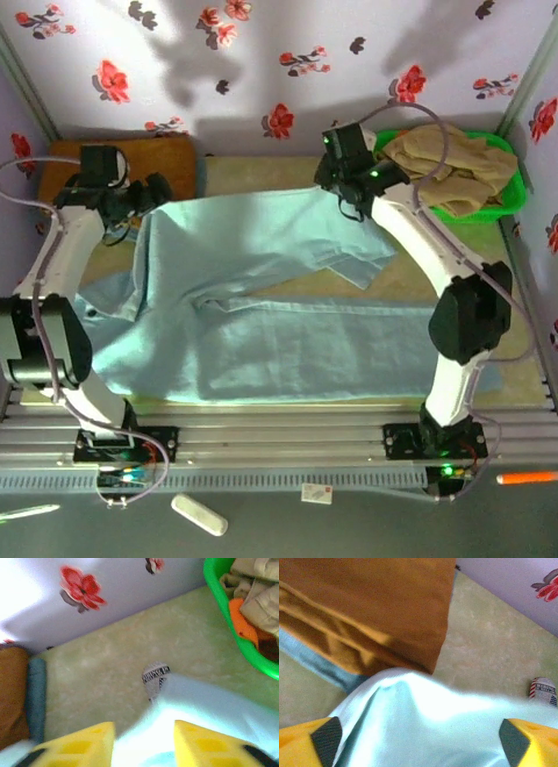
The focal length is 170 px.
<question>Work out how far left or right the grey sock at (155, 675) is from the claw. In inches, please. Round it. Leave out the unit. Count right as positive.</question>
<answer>1</answer>
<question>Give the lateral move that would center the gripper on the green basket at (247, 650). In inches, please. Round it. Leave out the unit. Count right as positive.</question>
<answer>5</answer>
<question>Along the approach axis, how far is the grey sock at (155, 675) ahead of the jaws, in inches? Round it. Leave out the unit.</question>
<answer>8</answer>
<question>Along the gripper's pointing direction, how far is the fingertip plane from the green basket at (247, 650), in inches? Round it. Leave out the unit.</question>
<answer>5</answer>
